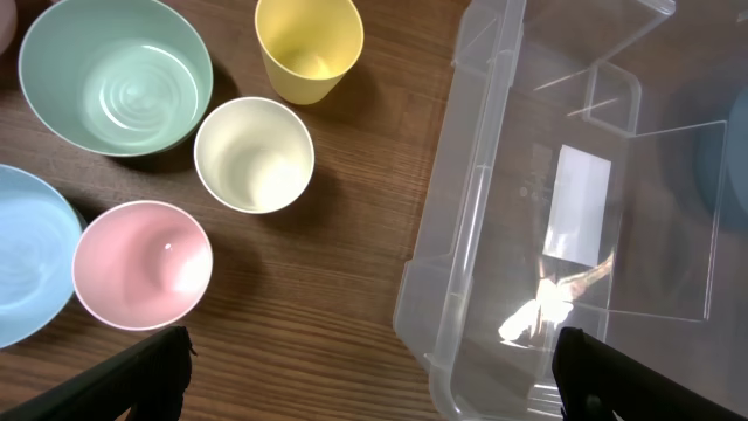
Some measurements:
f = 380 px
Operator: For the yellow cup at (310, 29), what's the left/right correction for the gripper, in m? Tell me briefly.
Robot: Approximately 0.056 m to the left.
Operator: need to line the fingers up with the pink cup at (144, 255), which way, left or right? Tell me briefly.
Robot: Easy: left.
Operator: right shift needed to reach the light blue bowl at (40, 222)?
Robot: no
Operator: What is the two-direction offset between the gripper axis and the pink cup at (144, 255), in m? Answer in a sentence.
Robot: Move the gripper 0.181 m to the left and 0.089 m down.
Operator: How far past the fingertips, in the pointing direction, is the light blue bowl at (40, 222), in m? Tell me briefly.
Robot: About 0.179 m along the axis.
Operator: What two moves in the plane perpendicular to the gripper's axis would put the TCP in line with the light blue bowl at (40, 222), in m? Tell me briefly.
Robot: Shift 0.253 m to the left and 0.060 m down.
